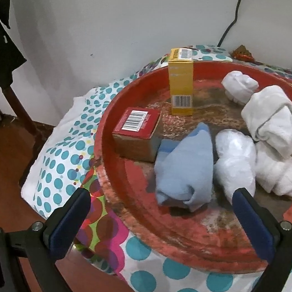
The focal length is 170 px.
What distance separates the upright yellow box @ (181, 81) from the camera? No need to be exact. Answer in a sentence.
Answer:
The z-distance from the camera to the upright yellow box @ (181, 81) is 207 mm.
Any idea how wide the upright yellow box @ (181, 81) is? No need to be exact. Answer in a sentence.
Answer:
From the image, the width of the upright yellow box @ (181, 81) is estimated at 31 mm.
Who is nearer to the camera, the red box @ (137, 129) or the red tray @ (227, 253)? Answer in a sentence.
Answer:
Between the red box @ (137, 129) and the red tray @ (227, 253), the one that comes first in depth is the red tray.
